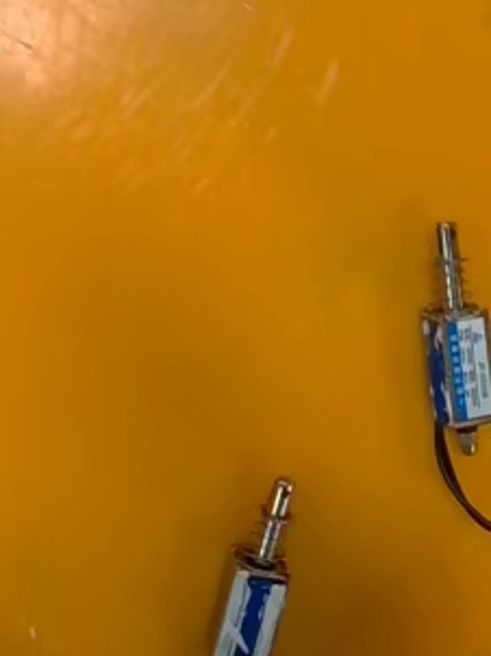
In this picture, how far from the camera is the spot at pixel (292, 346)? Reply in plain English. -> The depth is 22.7cm.
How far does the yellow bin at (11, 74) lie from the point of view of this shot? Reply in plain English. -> Roughly 20.5cm.
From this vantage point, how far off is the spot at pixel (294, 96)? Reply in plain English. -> Close to 21.6cm.
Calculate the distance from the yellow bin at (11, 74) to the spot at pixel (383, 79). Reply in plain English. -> They're about 9.3cm apart.
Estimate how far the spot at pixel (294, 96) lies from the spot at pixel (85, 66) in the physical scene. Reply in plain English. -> Straight line: 5.2cm.
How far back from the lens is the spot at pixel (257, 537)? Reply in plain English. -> About 23.5cm.
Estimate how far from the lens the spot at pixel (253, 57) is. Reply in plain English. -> Close to 21.2cm.
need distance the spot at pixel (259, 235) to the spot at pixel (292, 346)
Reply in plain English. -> approx 3.1cm
